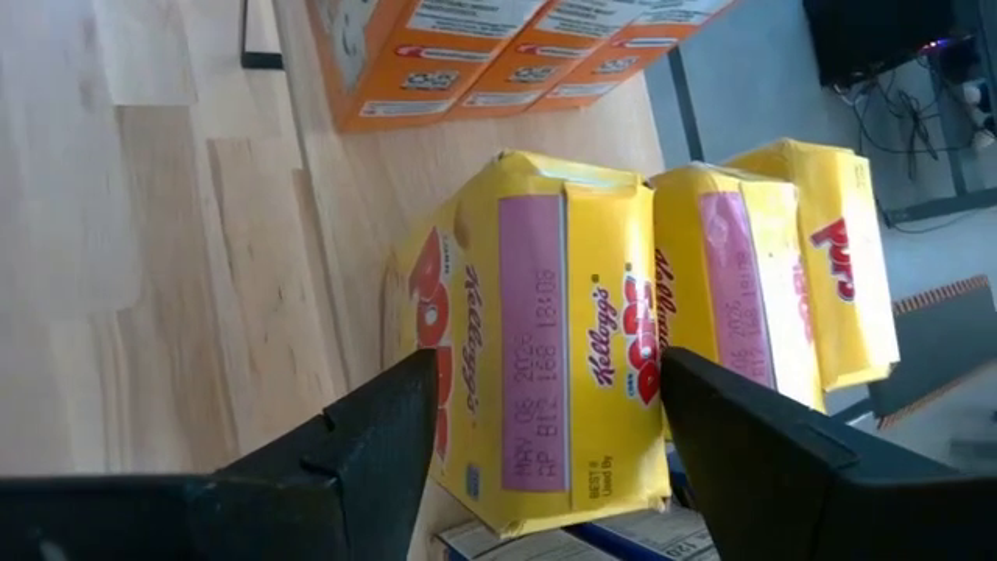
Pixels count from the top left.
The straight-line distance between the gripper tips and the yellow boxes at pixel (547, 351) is 1.6 cm.
